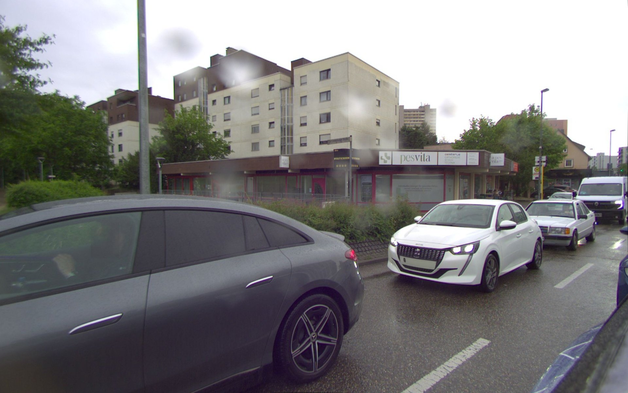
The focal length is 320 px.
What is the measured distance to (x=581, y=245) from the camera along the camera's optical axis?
9.05 metres

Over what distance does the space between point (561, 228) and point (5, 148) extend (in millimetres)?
47925

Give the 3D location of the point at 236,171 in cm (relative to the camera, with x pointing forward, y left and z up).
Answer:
(3025, 683, 188)

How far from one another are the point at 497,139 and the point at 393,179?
29956mm

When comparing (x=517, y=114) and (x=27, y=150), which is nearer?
(x=27, y=150)

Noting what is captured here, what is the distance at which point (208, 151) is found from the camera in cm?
4465

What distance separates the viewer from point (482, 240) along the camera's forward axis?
5000mm

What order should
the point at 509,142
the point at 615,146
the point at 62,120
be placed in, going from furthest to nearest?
the point at 615,146
the point at 509,142
the point at 62,120

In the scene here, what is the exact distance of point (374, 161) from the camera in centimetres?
2028

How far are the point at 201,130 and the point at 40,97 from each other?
35684mm

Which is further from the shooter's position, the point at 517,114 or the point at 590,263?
the point at 517,114

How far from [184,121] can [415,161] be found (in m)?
29.1

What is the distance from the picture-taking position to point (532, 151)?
1433 inches

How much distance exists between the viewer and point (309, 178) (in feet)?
86.5

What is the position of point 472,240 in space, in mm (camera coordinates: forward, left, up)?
(5012, -2505, -702)

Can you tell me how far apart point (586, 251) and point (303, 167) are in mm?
17275

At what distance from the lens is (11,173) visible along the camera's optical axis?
56.6 metres

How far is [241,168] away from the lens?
2801 centimetres

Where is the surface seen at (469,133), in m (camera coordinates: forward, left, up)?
(43.36, -21.28, 7.55)

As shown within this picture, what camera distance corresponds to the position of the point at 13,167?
48.2 metres

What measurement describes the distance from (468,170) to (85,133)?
135 feet

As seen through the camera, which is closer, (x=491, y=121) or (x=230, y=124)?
(x=491, y=121)

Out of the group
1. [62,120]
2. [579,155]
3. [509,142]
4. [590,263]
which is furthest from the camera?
[579,155]
